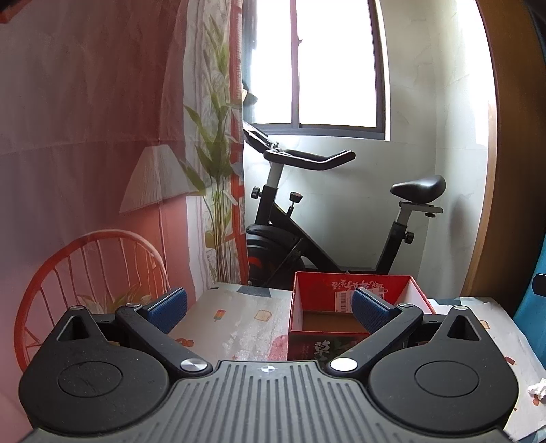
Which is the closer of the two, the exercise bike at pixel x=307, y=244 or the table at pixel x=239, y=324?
the table
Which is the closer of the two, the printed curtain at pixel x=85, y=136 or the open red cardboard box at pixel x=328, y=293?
the printed curtain
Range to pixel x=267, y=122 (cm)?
143.4 cm
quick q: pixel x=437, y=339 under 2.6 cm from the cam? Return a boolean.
false
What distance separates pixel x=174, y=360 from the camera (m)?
0.059 m
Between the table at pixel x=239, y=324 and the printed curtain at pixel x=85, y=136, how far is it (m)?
0.532 m
